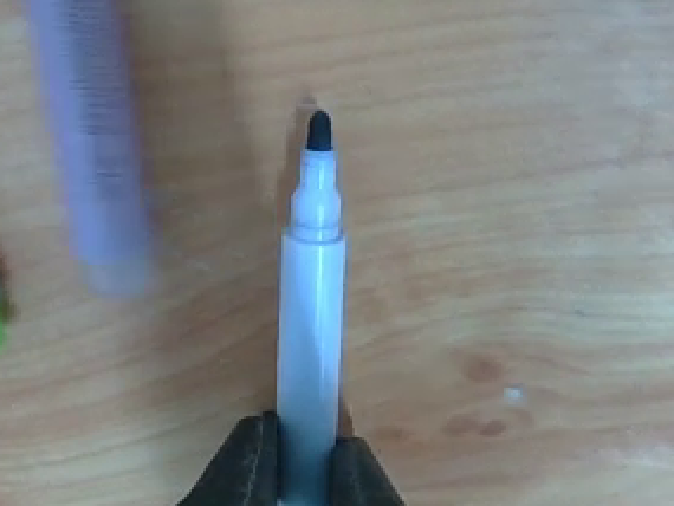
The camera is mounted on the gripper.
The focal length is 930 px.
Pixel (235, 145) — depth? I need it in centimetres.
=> 13 centimetres.
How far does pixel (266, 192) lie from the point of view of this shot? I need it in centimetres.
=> 13 centimetres.
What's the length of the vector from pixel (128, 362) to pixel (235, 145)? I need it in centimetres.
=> 4 centimetres.
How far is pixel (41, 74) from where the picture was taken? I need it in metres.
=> 0.12 metres.
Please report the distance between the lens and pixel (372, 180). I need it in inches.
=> 5 inches.
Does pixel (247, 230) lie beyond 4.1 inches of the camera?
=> Yes.
